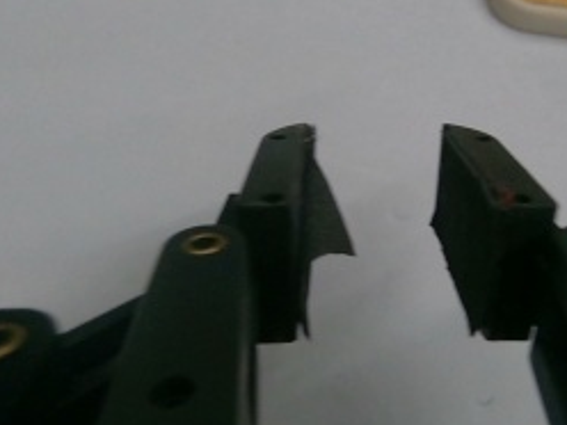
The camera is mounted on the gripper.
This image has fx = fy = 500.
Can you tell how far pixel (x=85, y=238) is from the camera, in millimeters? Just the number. 133
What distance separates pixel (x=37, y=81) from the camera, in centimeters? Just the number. 15.9
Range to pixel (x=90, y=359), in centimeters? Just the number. 7.2
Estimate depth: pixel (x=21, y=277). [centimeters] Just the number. 12.7
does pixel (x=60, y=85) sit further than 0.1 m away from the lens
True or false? true
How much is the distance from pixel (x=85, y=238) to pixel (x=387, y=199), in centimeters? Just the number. 8.3
